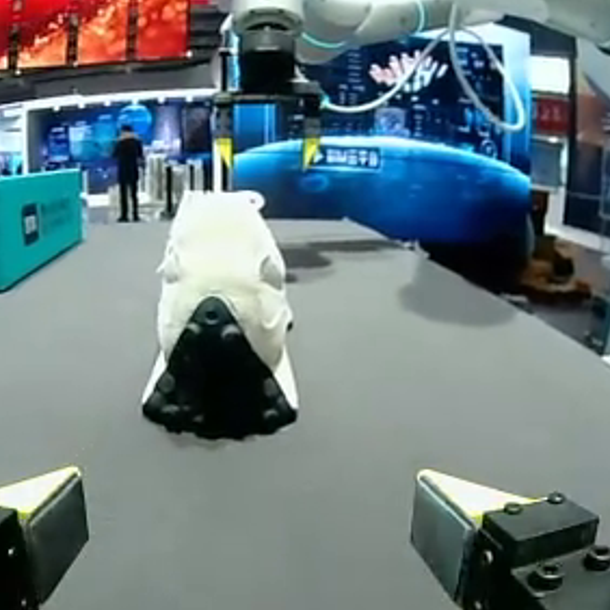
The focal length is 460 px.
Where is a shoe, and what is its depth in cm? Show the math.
Pixel: (221, 381)
Edges: (158, 315), (290, 315)
Apparent size = 290 − 158 = 132 px
Actual size ≈ 7.2 cm
Distance = focal length × actual size / apparent size = 460 × 7.2 / 132 = 25.1 cm
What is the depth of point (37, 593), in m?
0.077
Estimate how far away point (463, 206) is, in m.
2.406
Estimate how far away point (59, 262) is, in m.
0.667
